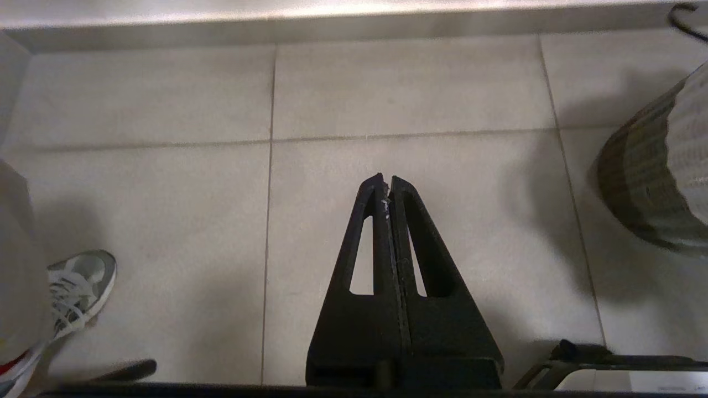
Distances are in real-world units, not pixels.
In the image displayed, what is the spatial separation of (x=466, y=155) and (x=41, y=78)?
0.938 m

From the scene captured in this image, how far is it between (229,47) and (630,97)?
0.861 metres

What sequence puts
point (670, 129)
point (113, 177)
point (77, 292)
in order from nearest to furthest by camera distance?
1. point (670, 129)
2. point (77, 292)
3. point (113, 177)

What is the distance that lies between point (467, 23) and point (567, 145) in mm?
327

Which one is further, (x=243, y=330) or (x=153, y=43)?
(x=153, y=43)

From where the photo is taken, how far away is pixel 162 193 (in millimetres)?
725

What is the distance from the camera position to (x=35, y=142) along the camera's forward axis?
0.764 meters

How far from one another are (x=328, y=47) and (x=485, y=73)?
1.125ft

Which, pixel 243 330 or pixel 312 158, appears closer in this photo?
pixel 243 330

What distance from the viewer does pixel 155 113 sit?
77.1cm

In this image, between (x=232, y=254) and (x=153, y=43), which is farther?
(x=153, y=43)

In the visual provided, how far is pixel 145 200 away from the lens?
28.45 inches

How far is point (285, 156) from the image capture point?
738mm

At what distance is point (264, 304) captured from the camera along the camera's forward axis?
661mm

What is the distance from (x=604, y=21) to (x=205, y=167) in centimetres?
88.8

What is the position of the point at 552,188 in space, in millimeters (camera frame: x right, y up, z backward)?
(384, 24, -702)

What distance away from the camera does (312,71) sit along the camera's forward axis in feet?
2.588

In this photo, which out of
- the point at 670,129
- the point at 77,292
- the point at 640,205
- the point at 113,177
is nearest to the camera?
the point at 670,129

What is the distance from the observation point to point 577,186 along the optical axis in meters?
0.701

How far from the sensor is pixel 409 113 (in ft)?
2.479

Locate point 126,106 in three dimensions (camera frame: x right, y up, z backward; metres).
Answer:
(-0.488, 0.201, -0.777)

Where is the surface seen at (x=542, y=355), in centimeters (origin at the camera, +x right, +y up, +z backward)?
(32.4, -26.7, -61.9)

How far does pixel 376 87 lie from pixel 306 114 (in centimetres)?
16.0
